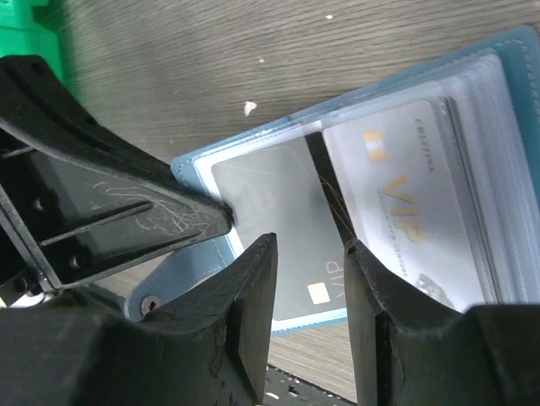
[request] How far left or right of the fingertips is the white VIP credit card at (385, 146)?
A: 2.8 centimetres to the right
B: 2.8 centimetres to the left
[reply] A
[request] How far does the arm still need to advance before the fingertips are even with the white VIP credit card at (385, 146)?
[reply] 2.0 centimetres
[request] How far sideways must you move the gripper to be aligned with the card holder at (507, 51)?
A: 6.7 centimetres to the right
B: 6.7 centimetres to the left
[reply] A
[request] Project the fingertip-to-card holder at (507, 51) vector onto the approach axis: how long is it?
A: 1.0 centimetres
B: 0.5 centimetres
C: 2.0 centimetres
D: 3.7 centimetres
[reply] D
